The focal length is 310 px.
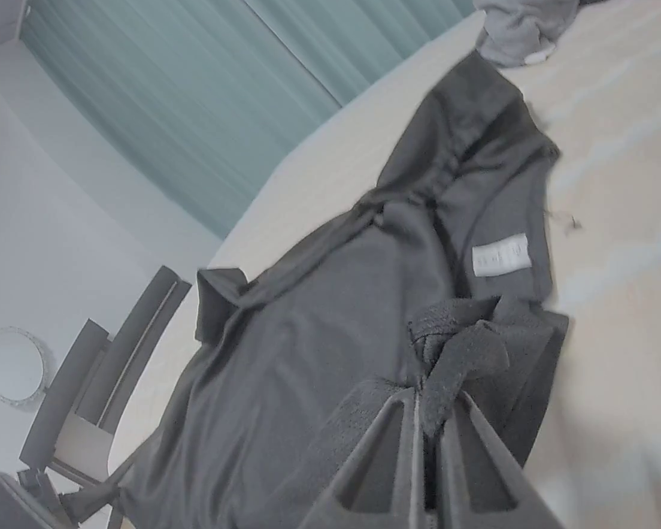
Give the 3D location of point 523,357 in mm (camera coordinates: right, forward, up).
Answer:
(66, 94, -35)

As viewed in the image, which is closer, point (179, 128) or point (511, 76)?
point (511, 76)

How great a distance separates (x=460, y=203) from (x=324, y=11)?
1.555 m

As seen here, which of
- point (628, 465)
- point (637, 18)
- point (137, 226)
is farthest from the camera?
point (137, 226)

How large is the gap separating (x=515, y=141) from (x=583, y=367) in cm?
16.7

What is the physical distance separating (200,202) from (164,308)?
2.721 ft

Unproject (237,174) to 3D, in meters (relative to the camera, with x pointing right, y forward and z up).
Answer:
(-0.657, 2.119, 0.596)

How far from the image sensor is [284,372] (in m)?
0.257

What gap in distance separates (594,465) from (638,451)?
0.016 metres

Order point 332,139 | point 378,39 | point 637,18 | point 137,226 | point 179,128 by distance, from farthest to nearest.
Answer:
point 137,226 → point 179,128 → point 378,39 → point 332,139 → point 637,18

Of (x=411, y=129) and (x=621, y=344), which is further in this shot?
(x=411, y=129)

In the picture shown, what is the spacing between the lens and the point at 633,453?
0.200 feet

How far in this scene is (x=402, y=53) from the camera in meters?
1.280

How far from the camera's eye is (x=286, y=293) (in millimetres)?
356

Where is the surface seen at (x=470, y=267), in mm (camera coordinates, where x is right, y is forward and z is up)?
(80, 165, -3)

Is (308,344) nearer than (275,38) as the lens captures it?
Yes

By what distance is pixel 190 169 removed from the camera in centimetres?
219.9

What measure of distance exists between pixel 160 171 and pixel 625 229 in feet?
8.933

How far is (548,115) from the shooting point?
18.7cm

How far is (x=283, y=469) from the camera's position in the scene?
18.7cm

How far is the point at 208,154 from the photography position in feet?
6.742

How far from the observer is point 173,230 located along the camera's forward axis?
2453 millimetres

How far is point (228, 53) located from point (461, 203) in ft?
6.006
